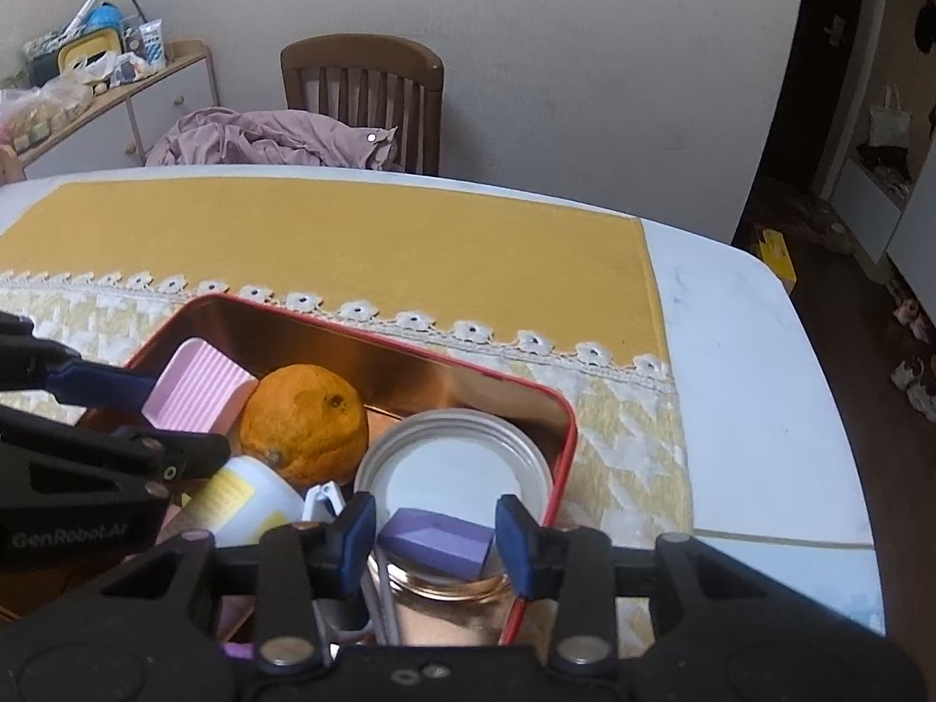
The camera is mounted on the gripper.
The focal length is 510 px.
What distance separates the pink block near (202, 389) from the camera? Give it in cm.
19.4
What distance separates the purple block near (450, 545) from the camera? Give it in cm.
16.3
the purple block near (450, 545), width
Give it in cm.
1.9
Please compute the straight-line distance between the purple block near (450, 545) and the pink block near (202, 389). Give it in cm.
11.9
